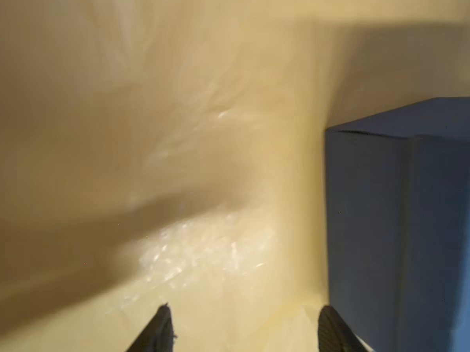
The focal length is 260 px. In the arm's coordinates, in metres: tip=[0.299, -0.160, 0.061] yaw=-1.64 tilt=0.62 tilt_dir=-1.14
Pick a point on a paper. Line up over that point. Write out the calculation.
Paper: at (116, 88)
Spot straight below the gripper: (205, 268)
Gap right in the image: about -0.032 m
Gap up in the image: about 0.077 m
Image right, in the arm's axes = (cos(yaw), sin(yaw)) = (cos(-1.64), sin(-1.64)) = (-0.069, -0.998)
Image up, in the arm's axes = (-sin(yaw), cos(yaw)) = (0.998, -0.069)
Move = gap right * image right + gap up * image up = -0.032 * (-0.069, -0.998) + 0.077 * (0.998, -0.069) = (0.079, 0.027) m
Goal = tip + move = (0.299, -0.160) + (0.079, 0.027) = (0.378, -0.133) m
Distance to move = sqrt(0.079^2 + 0.027^2) = 0.083 m
Lined up already (within 0.02 m)? 0.083 >= 0.02, so no
